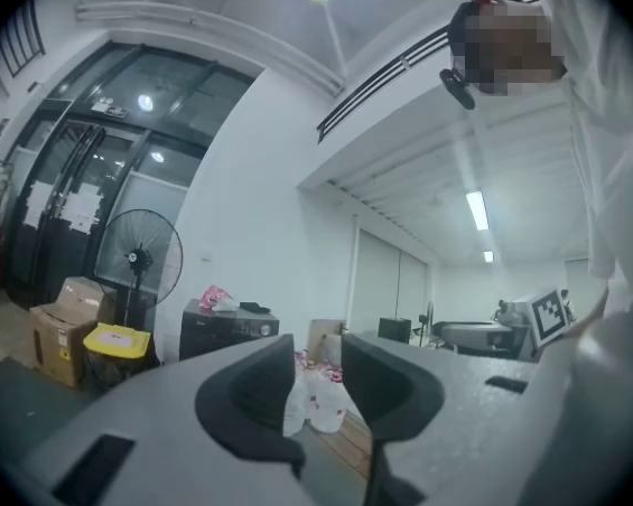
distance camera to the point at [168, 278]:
1.16 m.
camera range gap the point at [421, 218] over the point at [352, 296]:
0.43 m.
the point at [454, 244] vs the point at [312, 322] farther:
The point at [454, 244].
